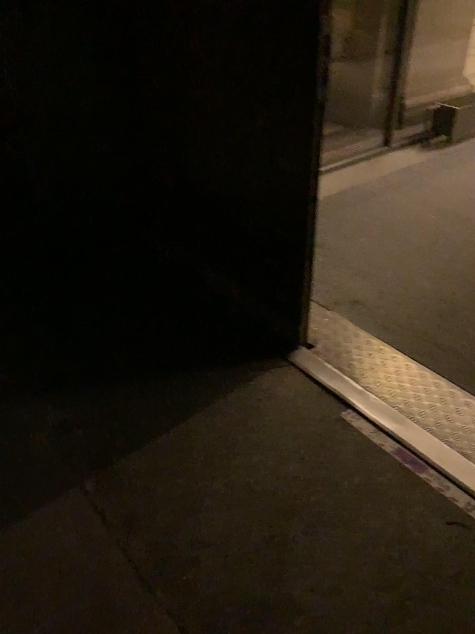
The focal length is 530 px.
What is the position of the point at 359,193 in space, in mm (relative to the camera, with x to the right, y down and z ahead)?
(765, -731, 3287)

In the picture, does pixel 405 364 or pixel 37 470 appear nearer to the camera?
pixel 37 470

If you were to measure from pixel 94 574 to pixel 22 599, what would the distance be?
172 millimetres

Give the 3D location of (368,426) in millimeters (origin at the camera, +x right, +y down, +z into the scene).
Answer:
(416, 364, 1653)

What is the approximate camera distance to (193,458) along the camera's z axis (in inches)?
62.0

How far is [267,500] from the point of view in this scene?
1451 millimetres

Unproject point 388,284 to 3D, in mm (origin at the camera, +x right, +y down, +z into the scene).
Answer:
(704, -117, 2434)

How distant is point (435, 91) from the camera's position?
4.78m

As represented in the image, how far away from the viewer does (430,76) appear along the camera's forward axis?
4.70 meters

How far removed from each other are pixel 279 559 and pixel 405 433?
1.87ft

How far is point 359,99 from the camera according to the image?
4.44 metres

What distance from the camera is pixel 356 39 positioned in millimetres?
4277

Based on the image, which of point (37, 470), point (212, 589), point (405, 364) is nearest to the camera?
point (212, 589)

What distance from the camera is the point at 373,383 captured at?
6.03ft

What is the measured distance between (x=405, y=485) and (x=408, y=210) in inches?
78.7

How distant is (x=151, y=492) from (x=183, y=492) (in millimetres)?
91

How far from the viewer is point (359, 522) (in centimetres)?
138

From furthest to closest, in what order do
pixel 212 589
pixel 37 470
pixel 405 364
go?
pixel 405 364 → pixel 37 470 → pixel 212 589

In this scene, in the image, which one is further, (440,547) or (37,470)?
(37,470)

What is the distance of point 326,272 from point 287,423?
41.1 inches

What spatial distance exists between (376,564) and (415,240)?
6.18 ft

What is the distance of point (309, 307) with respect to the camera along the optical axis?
2.24 metres
